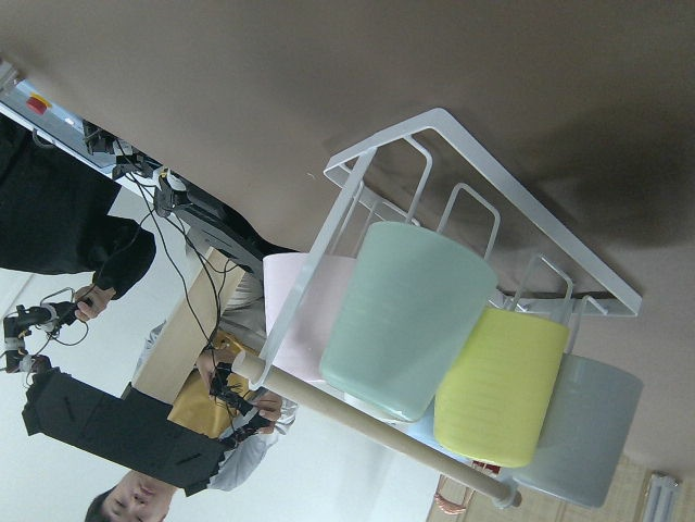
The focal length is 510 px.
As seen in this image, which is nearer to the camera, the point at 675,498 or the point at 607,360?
the point at 607,360

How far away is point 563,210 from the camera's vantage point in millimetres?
322

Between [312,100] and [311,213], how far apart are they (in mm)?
188

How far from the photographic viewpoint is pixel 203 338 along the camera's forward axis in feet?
3.872

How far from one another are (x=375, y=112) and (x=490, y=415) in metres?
0.193

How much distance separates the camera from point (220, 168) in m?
0.523

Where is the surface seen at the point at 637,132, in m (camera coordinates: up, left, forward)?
(0.062, -0.137, 0.239)

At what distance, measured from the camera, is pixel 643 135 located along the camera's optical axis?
23.9cm

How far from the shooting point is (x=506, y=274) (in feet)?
1.455

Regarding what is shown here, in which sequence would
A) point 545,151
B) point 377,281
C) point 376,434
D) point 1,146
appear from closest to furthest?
point 377,281 → point 545,151 → point 376,434 → point 1,146

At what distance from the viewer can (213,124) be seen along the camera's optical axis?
0.438 metres

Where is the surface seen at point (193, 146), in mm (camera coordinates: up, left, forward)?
(116, 153, 500)

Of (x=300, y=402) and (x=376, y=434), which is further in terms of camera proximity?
(x=376, y=434)

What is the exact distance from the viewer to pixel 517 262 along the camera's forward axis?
16.25 inches

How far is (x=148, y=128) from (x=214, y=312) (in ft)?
2.414

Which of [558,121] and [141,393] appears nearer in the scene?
[558,121]

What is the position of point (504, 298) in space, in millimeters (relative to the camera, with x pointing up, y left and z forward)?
(-33, -151, 488)

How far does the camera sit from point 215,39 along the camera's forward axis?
12.75 inches

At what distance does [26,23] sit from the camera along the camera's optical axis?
42.3 centimetres

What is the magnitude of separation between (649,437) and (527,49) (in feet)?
2.297

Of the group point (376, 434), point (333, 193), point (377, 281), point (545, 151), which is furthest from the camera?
point (333, 193)

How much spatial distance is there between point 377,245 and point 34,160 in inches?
56.45

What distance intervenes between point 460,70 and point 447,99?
0.081ft
